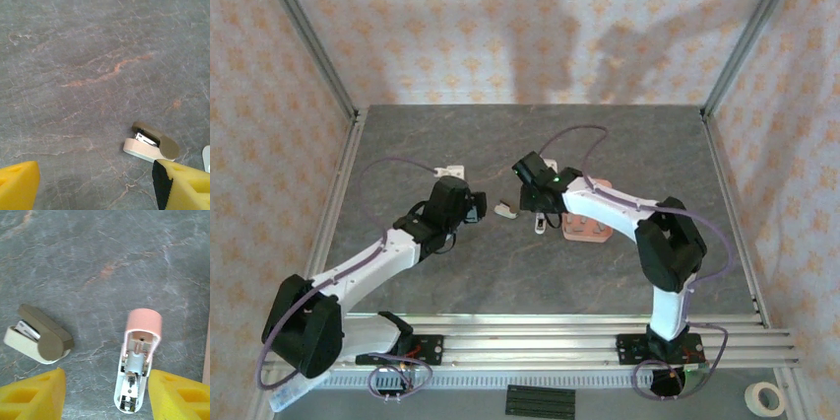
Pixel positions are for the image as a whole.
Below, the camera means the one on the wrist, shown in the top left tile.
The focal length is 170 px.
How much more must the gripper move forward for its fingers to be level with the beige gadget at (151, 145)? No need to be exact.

Looking down the gripper's axis, the fingertips are behind the beige gadget at (151, 145) by 11 centimetres.

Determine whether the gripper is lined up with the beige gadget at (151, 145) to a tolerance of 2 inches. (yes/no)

No.

